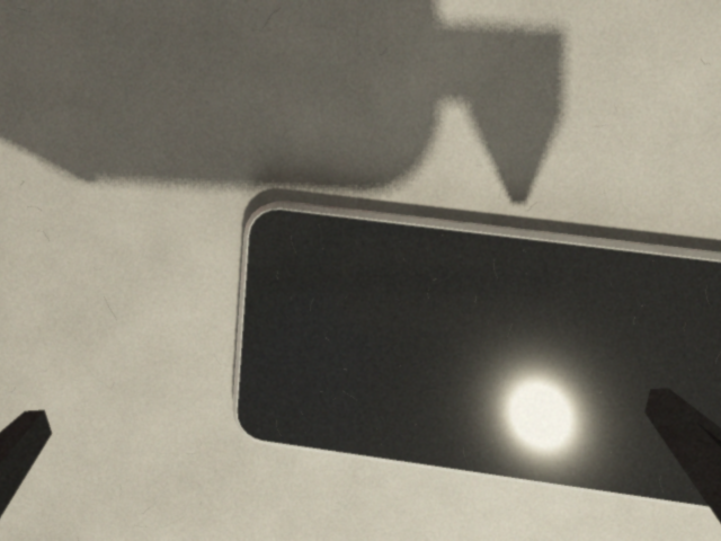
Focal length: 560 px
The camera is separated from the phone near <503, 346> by 6.3 in.
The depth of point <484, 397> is 6.4 in.
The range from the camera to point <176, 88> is 6.4 in.
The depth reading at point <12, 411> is 7.4 in.
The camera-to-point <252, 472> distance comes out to 7.2 in.
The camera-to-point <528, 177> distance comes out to 6.2 in.
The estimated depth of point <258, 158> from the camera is 6.4 in.
